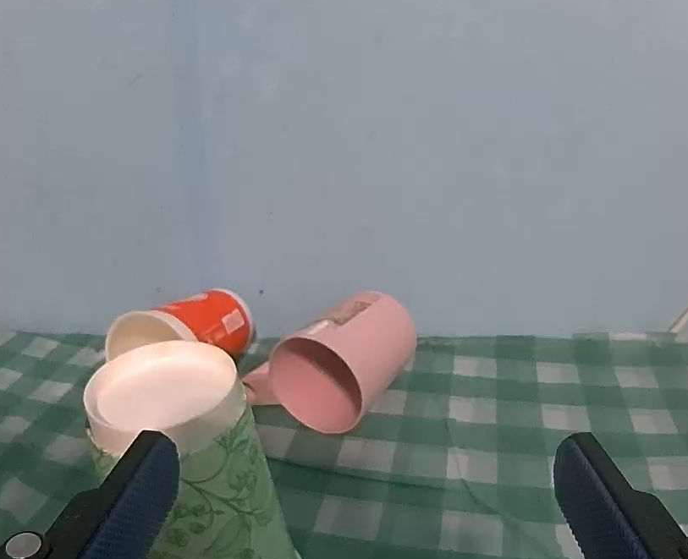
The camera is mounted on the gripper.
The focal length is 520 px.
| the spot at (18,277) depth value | 48cm. |
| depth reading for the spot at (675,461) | 29cm. |
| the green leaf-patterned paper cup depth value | 17cm. |
